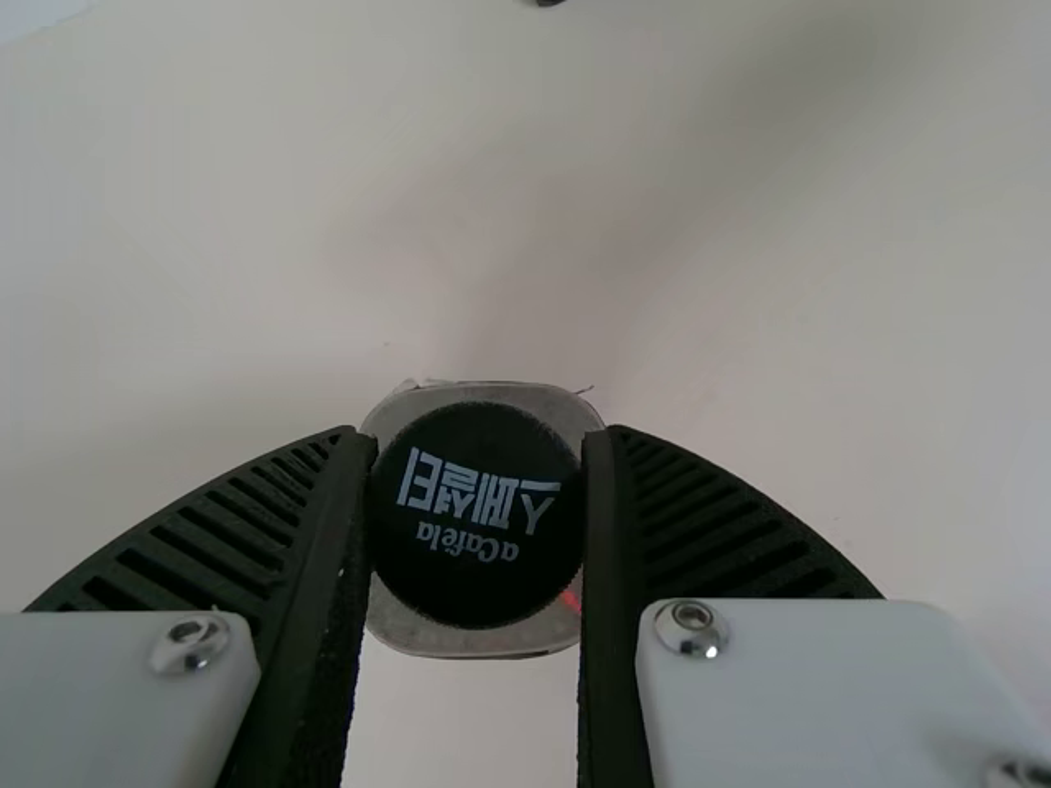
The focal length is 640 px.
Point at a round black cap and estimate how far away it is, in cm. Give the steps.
Position in the image: (477, 496)
Edge pixels: (475, 403), (475, 627)
Apparent size = 627 - 403 = 224 px
Real size ≈ 3.8 cm
Distance = focal length * real size / apparent size = 640 * 3.8 / 224 = 10.9 cm
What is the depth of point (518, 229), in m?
0.308
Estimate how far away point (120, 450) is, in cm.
27.6
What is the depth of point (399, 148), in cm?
31.8
